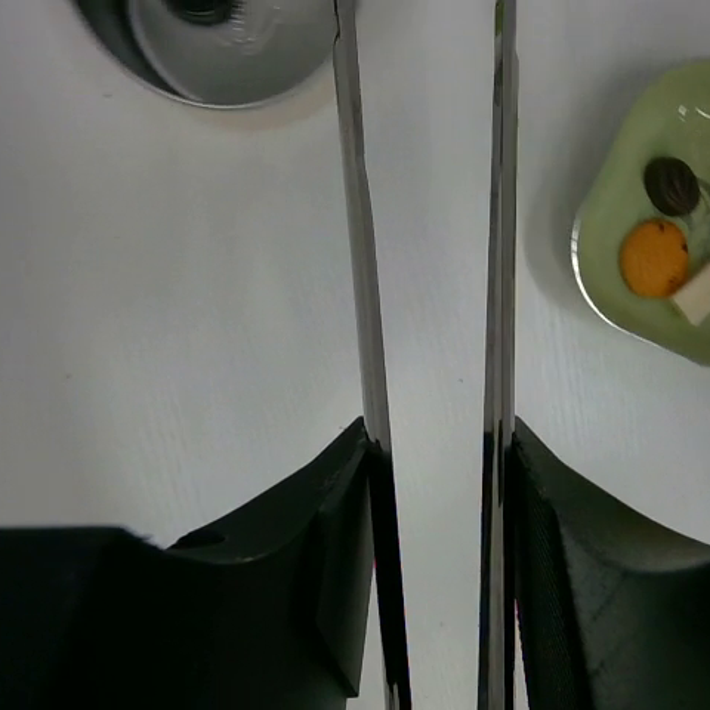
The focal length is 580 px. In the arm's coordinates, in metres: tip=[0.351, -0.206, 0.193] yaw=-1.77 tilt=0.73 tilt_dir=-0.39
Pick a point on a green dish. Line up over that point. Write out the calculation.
Green dish: at (709, 110)
Spot straight below the gripper: (388, 342)
Gap right in the image ≈ 0.169 m
Gap up in the image ≈ 0.122 m
Image right, in the arm's axes = (cos(yaw), sin(yaw)) = (cos(-1.77), sin(-1.77)) = (-0.198, -0.980)
Image up, in the arm's axes = (-sin(yaw), cos(yaw)) = (0.980, -0.198)
Move = gap right * image right + gap up * image up = 0.169 * (-0.198, -0.980) + 0.122 * (0.980, -0.198) = (0.086, -0.190) m
Goal = tip + move = (0.351, -0.206) + (0.086, -0.190) = (0.437, -0.396) m
Distance to move = sqrt(0.086^2 + (-0.190)^2) = 0.209 m
Lined up to begin with (within 0.02 m)? 0.209 >= 0.02, so no
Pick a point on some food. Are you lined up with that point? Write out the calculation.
Food: at (653, 259)
Spot straight below the gripper: (388, 342)
Gap right in the image ≈ 0.148 m
Gap up in the image ≈ 0.044 m
Image right, in the arm's axes = (cos(yaw), sin(yaw)) = (cos(-1.77), sin(-1.77)) = (-0.198, -0.980)
Image up, in the arm's axes = (-sin(yaw), cos(yaw)) = (0.980, -0.198)
Move = gap right * image right + gap up * image up = 0.148 * (-0.198, -0.980) + 0.044 * (0.980, -0.198) = (0.014, -0.154) m
Goal = tip + move = (0.351, -0.206) + (0.014, -0.154) = (0.365, -0.360) m
Distance to move = sqrt(0.014^2 + (-0.154)^2) = 0.155 m
Lined up (within 0.02 m)? 0.155 >= 0.02, so no
